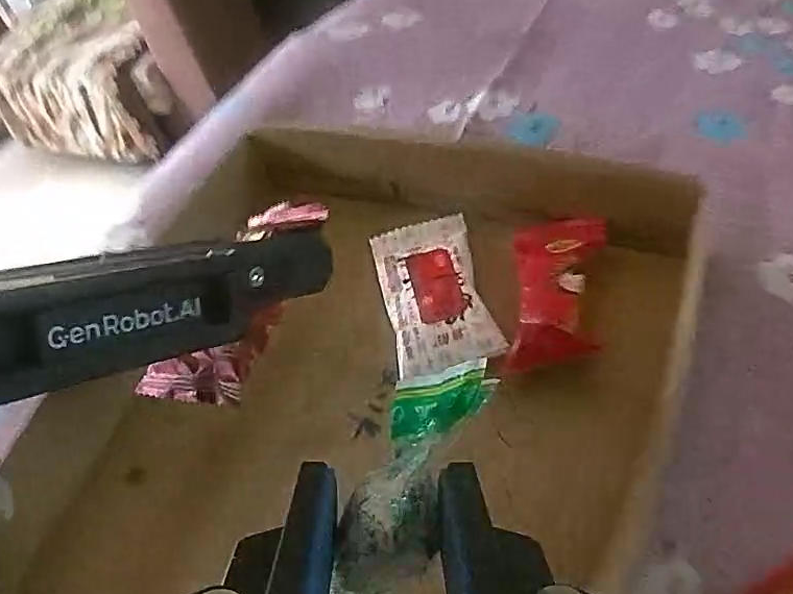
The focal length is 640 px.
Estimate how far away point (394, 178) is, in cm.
26.9
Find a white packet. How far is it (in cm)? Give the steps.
Position in the image: (438, 297)
Endpoints: (386, 310), (474, 286)
Size in the image = √((474 − 386)² + (310 − 286)²) = 91 px
Physical size ≈ 3.3 cm
Distance from the camera = focal length × physical size ÷ size in the image = 640 × 3.3 ÷ 91 = 23.2 cm
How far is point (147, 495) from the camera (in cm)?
22.7
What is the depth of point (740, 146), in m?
0.247
